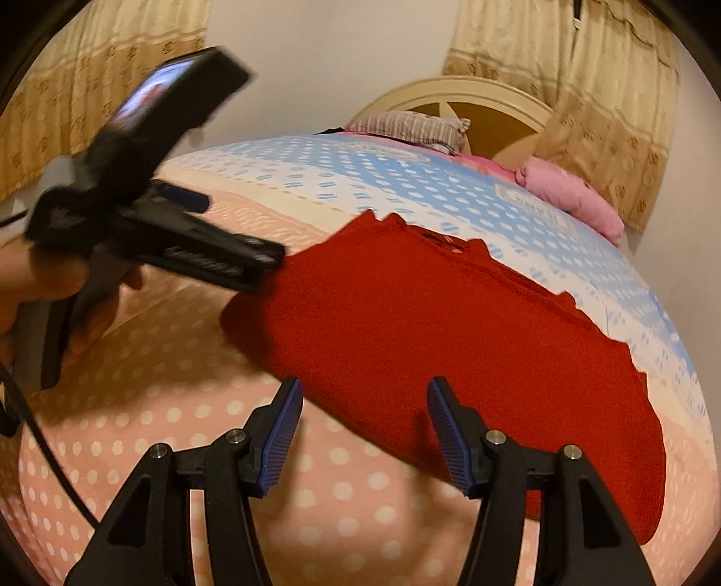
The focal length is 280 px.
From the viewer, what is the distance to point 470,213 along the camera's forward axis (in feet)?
1.58

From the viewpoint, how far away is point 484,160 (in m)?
1.26

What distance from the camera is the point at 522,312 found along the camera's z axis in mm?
241

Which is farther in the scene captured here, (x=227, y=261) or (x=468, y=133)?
(x=468, y=133)

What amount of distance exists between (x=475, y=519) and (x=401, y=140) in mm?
1557

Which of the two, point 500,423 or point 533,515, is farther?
point 500,423

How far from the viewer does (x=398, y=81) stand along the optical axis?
135.1cm

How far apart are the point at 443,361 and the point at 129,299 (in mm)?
261

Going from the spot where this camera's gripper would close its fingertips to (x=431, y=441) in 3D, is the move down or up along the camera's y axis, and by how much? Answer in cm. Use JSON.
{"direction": "down", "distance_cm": 3.3}

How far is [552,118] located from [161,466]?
70.78 inches

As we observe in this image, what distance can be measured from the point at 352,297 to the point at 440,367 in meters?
0.08

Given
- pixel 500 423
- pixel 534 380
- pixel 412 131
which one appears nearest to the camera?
pixel 500 423

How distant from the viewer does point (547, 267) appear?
0.36 meters

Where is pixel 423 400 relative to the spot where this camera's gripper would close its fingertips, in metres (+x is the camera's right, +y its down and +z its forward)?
(0.034, 0.015, 0.023)

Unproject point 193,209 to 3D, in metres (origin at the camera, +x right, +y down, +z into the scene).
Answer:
(-0.146, -0.088, 0.196)

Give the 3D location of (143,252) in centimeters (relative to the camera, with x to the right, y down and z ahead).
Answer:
(-8.8, -2.4, 8.4)

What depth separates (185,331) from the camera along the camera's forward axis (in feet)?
0.55

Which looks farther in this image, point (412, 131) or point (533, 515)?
point (412, 131)

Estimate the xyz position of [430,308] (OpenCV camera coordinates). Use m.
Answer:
(0.053, -0.002, 0.213)

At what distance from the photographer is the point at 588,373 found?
0.633 feet

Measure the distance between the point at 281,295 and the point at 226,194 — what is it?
29.6 cm

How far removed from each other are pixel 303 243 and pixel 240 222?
0.10 meters

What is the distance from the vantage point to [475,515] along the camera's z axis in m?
0.11

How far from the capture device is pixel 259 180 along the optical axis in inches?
16.88

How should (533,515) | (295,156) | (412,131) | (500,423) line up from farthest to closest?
1. (412,131)
2. (295,156)
3. (500,423)
4. (533,515)

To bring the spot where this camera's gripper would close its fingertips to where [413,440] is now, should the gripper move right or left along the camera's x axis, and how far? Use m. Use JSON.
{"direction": "right", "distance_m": 0.026}

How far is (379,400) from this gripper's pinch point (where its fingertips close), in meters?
0.03
